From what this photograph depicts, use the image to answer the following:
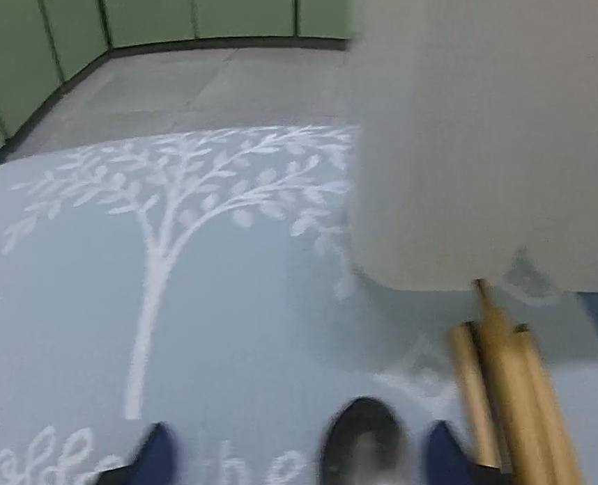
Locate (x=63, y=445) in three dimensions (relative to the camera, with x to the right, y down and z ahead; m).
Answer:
(-0.076, 0.061, 0.109)

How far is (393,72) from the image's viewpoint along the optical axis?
0.100 meters

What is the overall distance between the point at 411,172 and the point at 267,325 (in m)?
0.069

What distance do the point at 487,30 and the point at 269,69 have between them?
1.690m

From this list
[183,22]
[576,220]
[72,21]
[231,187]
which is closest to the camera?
[576,220]

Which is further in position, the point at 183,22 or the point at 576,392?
the point at 183,22

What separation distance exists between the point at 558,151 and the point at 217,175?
14.8 cm

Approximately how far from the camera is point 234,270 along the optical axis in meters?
0.160

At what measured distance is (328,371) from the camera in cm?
13.0

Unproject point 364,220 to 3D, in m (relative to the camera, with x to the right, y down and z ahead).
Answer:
(0.022, -0.008, 0.144)

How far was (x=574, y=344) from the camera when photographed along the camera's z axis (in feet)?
0.446

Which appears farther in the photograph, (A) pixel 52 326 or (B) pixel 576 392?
(A) pixel 52 326

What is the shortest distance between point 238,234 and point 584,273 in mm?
145

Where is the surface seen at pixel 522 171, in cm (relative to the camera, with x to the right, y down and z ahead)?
(6.5, -2.3, 11.3)

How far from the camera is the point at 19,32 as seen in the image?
1.203 meters

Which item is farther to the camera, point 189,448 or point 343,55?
point 343,55

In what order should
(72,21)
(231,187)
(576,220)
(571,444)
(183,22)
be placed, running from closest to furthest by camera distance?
(571,444)
(576,220)
(231,187)
(72,21)
(183,22)

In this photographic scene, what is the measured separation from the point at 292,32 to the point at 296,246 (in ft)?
6.184

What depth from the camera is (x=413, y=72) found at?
96mm

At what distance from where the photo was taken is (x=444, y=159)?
0.111 m

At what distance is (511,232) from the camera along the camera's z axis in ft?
0.440

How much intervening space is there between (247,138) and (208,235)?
0.075m

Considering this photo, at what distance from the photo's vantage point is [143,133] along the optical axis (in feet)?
4.219
